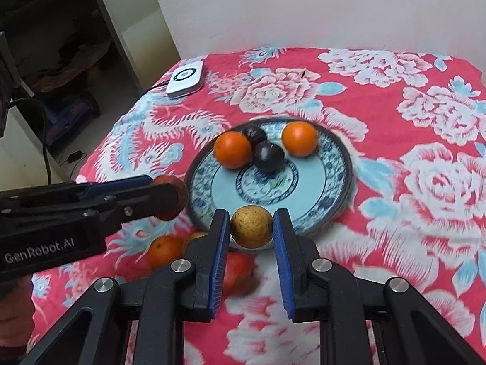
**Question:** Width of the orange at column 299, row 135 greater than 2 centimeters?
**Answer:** yes

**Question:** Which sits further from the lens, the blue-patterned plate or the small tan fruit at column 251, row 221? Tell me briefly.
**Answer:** That would be the blue-patterned plate.

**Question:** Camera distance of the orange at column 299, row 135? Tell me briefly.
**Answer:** Depth: 21.9 centimeters.

